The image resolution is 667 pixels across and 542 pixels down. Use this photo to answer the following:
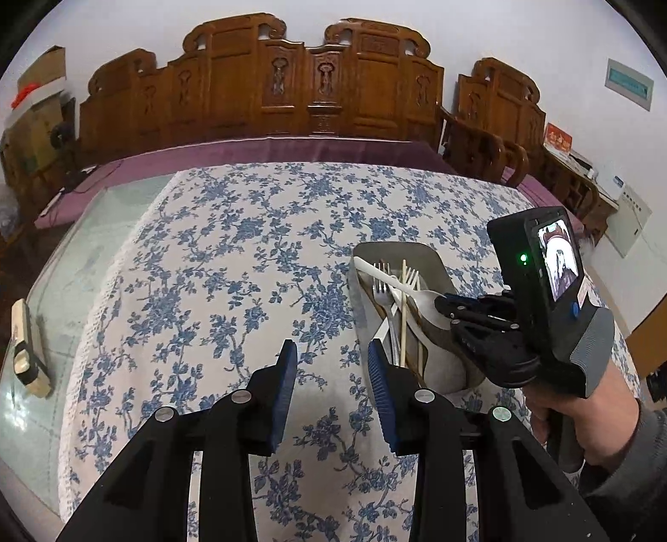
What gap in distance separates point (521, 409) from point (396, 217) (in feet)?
1.293

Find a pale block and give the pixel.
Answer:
(29,349)

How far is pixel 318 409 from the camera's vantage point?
24.0 centimetres

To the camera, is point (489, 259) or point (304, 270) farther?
point (489, 259)

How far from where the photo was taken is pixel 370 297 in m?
0.343

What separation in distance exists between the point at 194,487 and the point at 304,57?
56.47 inches

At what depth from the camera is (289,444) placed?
0.692 feet

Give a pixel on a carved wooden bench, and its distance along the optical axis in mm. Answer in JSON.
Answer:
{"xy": [291, 90], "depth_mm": 1008}

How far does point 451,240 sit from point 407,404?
1.428 ft

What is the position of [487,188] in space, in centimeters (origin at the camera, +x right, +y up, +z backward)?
(46.1, 25.1, -66.3)

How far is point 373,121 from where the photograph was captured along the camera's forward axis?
1119mm

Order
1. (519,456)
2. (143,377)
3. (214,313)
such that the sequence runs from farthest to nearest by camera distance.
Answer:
(214,313)
(143,377)
(519,456)

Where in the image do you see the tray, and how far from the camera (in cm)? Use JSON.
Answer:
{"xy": [431, 255], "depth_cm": 34.6}

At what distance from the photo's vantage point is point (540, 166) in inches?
47.21

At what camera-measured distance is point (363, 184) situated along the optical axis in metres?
0.569

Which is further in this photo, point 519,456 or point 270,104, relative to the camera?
point 270,104

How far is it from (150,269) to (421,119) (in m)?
1.319

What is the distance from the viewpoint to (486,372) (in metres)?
0.142

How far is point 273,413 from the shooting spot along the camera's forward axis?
76mm

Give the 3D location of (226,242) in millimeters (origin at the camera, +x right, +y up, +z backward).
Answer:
(-174, 48, -402)
